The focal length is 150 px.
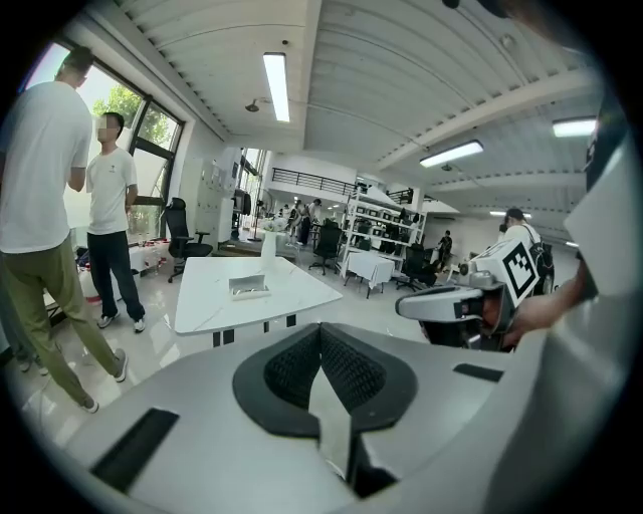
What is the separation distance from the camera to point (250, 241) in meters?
4.045

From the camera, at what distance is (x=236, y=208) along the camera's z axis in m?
4.479

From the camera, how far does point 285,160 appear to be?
468.9cm

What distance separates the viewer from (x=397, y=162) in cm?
275.8

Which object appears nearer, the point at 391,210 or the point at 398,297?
the point at 398,297

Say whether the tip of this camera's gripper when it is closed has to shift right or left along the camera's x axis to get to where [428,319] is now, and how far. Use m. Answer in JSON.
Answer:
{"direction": "right", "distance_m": 0.125}

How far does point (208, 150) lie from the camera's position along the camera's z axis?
7.915 ft

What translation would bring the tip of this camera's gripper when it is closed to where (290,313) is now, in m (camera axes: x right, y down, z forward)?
(-0.110, 0.181, 0.431)

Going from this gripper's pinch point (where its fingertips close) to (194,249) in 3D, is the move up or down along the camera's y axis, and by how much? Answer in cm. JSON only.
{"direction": "up", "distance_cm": 8.6}

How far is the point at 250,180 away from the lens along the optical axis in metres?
5.169

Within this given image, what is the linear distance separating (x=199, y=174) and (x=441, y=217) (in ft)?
25.452

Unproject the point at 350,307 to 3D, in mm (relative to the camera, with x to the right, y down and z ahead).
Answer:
(467, 813, 2090)

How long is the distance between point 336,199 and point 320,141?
7.715 ft

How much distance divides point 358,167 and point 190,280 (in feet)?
13.270

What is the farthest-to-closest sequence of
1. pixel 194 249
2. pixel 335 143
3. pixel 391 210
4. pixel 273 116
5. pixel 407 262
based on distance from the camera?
pixel 391 210, pixel 407 262, pixel 335 143, pixel 273 116, pixel 194 249

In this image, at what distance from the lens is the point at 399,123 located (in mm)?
1809

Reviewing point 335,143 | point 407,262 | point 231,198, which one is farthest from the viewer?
point 231,198

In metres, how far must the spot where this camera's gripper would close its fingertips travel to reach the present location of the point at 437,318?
0.139

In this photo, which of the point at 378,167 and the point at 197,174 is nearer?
the point at 197,174

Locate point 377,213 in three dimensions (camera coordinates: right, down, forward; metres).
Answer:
(1.443, -0.940, 3.478)

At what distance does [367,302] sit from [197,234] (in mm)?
2971

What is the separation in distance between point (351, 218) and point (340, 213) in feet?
6.935

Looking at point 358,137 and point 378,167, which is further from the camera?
point 378,167

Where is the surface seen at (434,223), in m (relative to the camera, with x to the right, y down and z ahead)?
(4.991, -1.221, 5.482)

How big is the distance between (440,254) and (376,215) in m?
4.019

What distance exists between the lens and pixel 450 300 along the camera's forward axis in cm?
13.6

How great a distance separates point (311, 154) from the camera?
3302 millimetres
